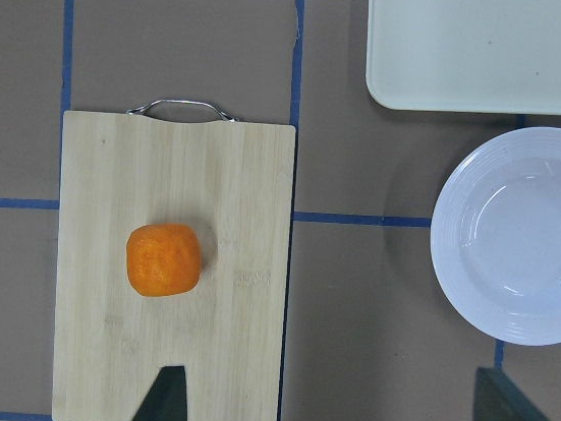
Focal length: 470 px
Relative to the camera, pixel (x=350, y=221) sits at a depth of 510 mm.
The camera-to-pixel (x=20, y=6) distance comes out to 500 mm.
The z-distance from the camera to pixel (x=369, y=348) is 517 mm.
